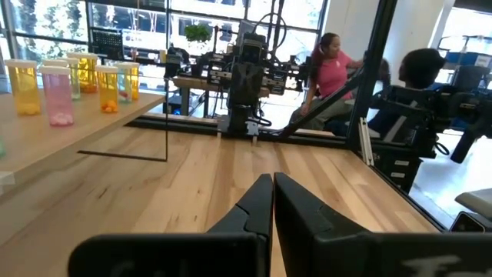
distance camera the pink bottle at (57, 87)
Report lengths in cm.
I'd say 25.8 cm.
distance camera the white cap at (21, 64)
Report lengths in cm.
I'd say 27.4 cm.
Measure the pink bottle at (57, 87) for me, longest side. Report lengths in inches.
2.5 in or so.
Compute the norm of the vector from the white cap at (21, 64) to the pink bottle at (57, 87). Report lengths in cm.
About 6.2 cm, straight-line.
